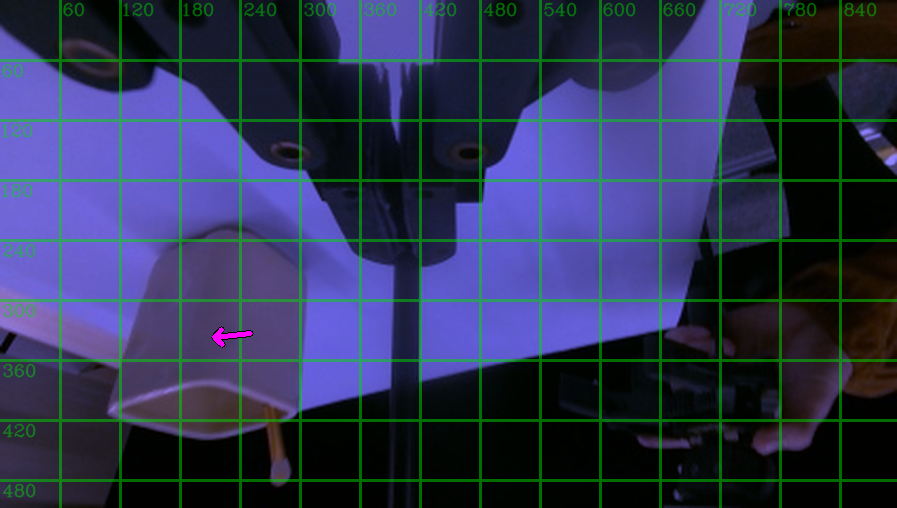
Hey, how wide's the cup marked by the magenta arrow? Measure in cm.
Around 10.1 cm
